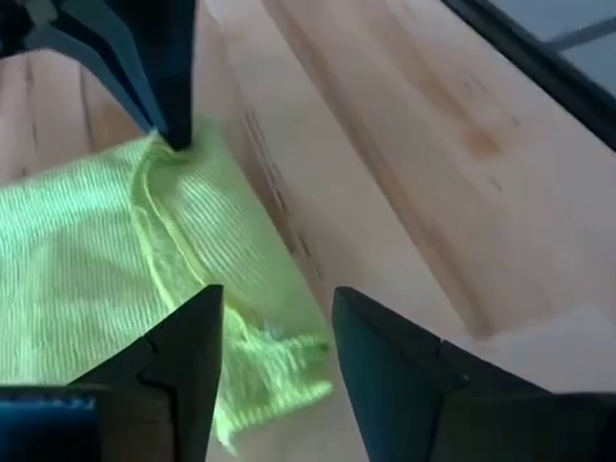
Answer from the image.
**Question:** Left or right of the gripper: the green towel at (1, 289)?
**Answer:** left

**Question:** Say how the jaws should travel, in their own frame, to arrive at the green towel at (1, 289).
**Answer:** left by 4.7 inches, down by 1.2 inches and forward by 2.6 inches

